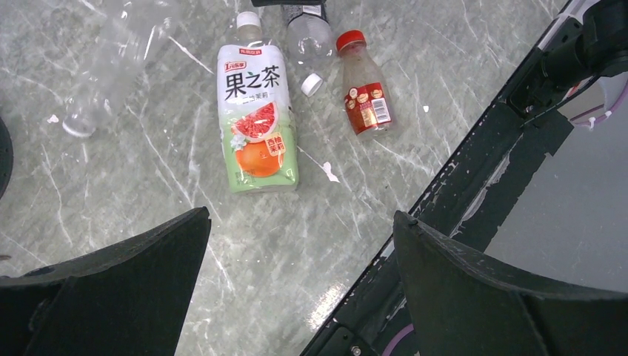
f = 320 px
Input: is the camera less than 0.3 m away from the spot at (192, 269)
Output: yes
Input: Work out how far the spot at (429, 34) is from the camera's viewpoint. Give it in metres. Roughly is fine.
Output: The spot at (429, 34) sits about 0.49 m away.
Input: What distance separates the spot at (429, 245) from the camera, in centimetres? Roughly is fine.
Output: Roughly 10 cm.
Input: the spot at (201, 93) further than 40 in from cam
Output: no
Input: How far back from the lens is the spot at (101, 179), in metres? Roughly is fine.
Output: Maybe 0.40 m.
